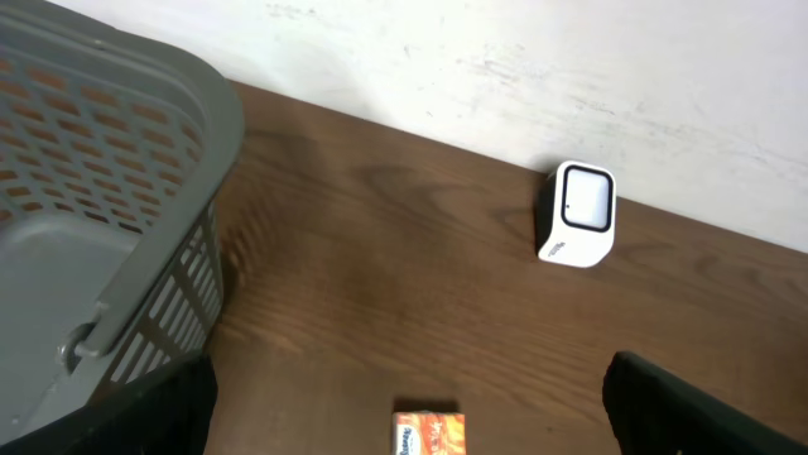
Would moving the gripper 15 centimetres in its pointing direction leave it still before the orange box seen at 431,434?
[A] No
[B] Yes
B
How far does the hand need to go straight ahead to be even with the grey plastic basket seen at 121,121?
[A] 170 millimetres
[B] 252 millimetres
B
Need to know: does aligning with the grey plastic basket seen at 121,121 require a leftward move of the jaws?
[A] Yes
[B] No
A
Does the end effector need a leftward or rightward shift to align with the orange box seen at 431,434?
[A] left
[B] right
B
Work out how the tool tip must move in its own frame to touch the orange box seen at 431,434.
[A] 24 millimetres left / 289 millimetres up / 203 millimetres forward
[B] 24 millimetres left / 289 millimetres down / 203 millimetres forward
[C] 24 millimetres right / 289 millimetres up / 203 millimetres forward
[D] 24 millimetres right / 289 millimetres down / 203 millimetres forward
D
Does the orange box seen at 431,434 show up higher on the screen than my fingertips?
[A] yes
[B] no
B
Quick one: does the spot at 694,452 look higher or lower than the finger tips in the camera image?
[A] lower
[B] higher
A
